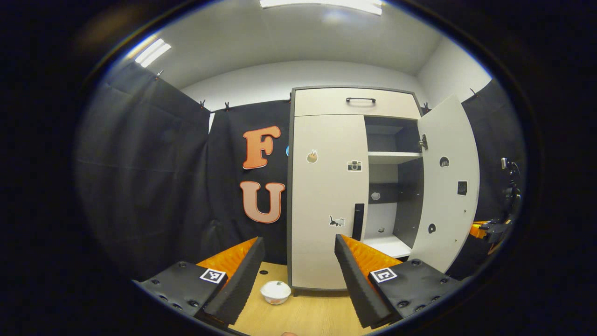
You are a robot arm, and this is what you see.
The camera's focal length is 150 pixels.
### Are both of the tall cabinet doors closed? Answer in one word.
No

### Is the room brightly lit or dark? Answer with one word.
Bright

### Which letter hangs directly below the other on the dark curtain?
The letter U hangs below the letter F.

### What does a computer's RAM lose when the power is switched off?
Its stored data

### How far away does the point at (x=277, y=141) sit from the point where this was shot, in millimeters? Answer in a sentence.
Along the camera's viewing axis, the point at (x=277, y=141) is 1052mm out.

